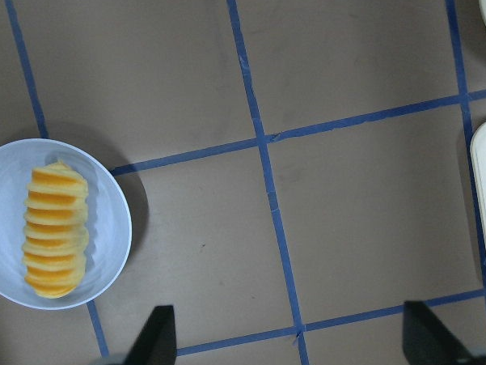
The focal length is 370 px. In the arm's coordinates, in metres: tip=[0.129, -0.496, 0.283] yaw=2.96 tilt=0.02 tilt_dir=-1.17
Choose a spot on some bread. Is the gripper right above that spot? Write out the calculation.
Bread: at (54, 234)
Where the gripper would land: (272, 207)
Offset right in the image ≈ -0.239 m
Offset up in the image ≈ -0.018 m
Image right, in the arm's axes = (cos(yaw), sin(yaw)) = (cos(2.96), sin(2.96)) = (-0.984, 0.181)
Image up, in the arm's axes = (-sin(yaw), cos(yaw)) = (-0.181, -0.984)
Move = offset right · image right + offset up · image up = -0.239 · (-0.984, 0.181) + (-0.018) · (-0.181, -0.984) = (0.238, -0.026) m
Target = tip + move = (0.129, -0.496) + (0.238, -0.026) = (0.367, -0.522) m
Distance to move = √(0.238² + (-0.026)²) = 0.239 m
Lined up (within 0.02 m)? 0.239 ≥ 0.02, so no
